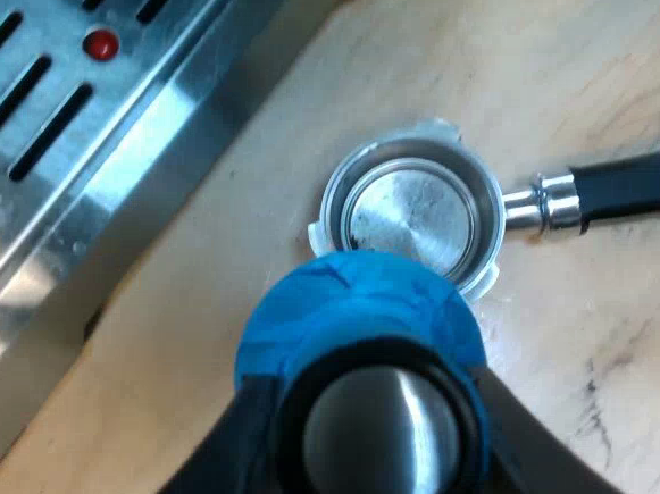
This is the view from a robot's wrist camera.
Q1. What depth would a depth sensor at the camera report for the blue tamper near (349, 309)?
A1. About 12.0 cm

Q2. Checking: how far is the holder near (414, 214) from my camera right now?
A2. About 24.2 cm

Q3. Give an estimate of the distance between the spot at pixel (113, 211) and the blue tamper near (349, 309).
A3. About 11.7 cm

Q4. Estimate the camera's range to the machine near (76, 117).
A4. About 21.1 cm

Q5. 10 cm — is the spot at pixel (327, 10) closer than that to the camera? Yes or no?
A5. No

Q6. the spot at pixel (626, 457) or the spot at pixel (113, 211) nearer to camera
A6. The spot at pixel (113, 211)

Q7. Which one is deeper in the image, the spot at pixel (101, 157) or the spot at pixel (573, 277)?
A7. The spot at pixel (573, 277)

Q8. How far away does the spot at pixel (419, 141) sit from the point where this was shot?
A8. About 22.8 cm

